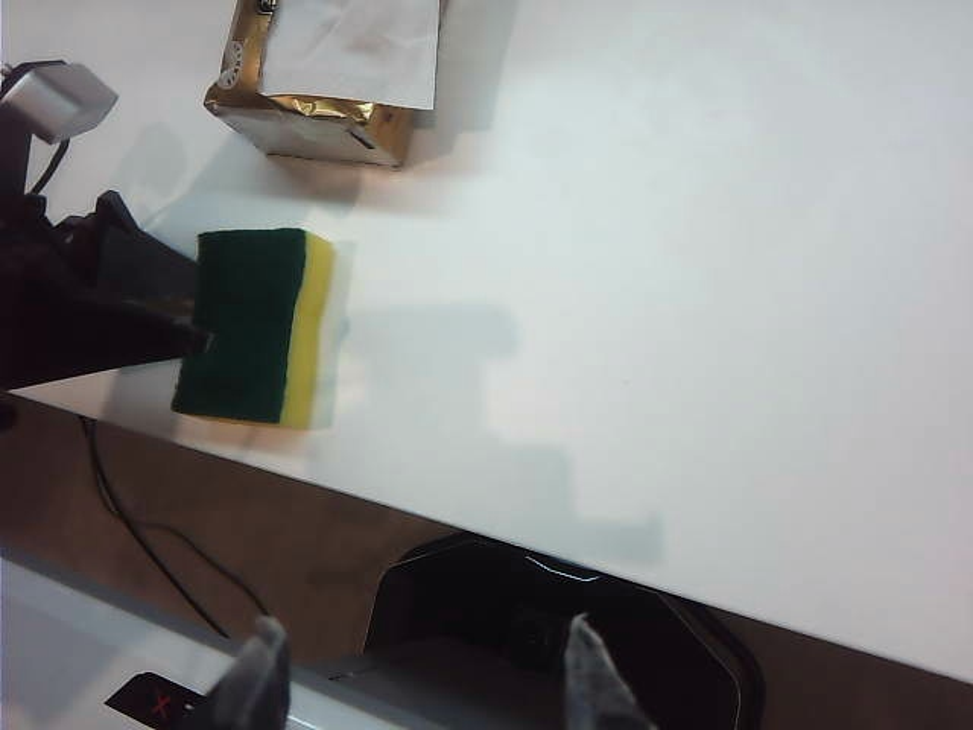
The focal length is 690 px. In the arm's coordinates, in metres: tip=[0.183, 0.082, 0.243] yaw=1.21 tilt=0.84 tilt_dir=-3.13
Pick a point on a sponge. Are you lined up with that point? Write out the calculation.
Sponge: at (265, 280)
Where the gripper would land if it went straight down: (673, 555)
Gap right in the image ~ -0.202 m
Gap up in the image ~ 0.134 m
Image right, in the arm's axes = (cos(yaw), sin(yaw)) = (cos(1.21), sin(1.21)) = (0.353, 0.936)
Image up, in the arm's axes = (-sin(yaw), cos(yaw)) = (-0.936, 0.353)
Move = gap right * image right + gap up * image up = -0.202 * (0.353, 0.936) + 0.134 * (-0.936, 0.353) = (-0.197, -0.142) m
Goal = tip + move = (0.183, 0.082) + (-0.197, -0.142) = (-0.014, -0.060) m
Length of the move = sqrt((-0.197)**2 + (-0.142)**2) = 0.243 m
Lined up (within 0.02 m)? 0.243 >= 0.02, so no
